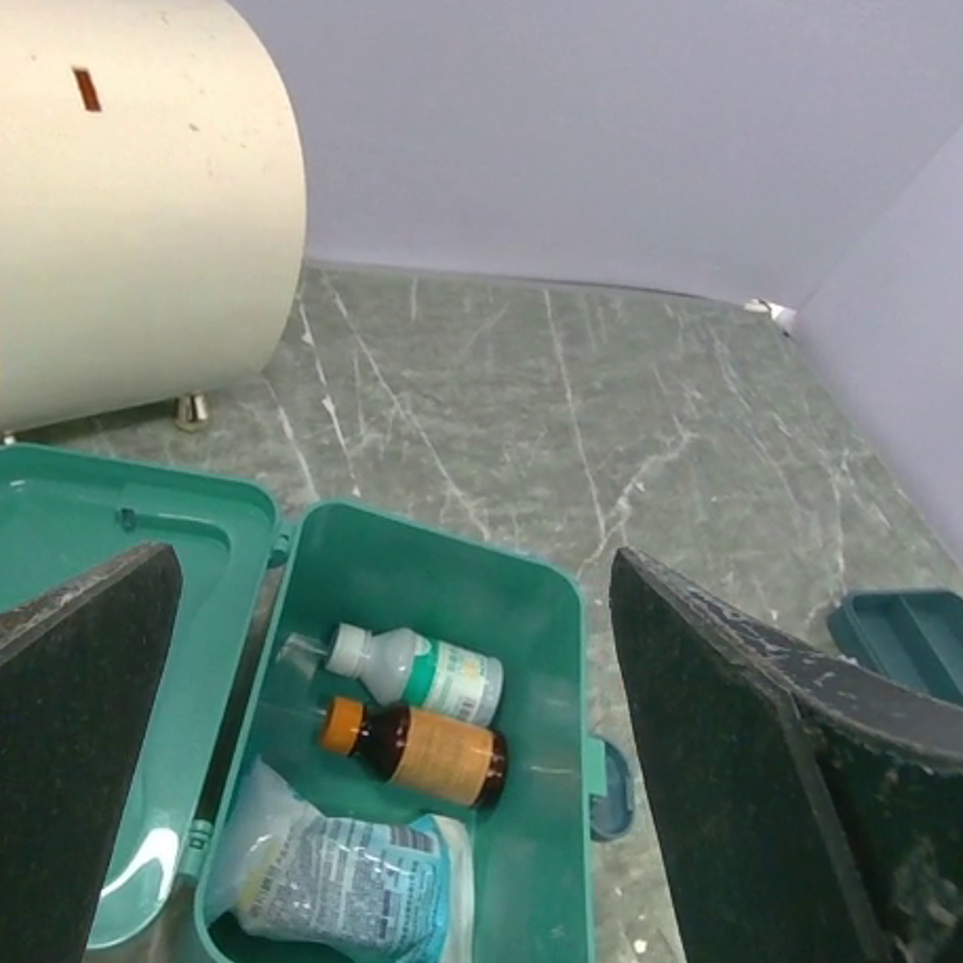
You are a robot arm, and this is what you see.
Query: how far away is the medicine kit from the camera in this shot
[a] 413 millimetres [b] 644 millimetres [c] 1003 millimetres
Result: [a] 413 millimetres
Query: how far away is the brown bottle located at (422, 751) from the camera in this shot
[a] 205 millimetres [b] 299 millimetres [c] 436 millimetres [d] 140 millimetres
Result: [c] 436 millimetres
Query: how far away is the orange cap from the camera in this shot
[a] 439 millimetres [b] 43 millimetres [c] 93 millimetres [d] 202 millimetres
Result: [a] 439 millimetres
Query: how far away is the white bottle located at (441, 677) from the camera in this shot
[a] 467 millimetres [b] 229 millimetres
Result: [a] 467 millimetres
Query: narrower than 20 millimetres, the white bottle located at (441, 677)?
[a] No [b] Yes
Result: [a] No
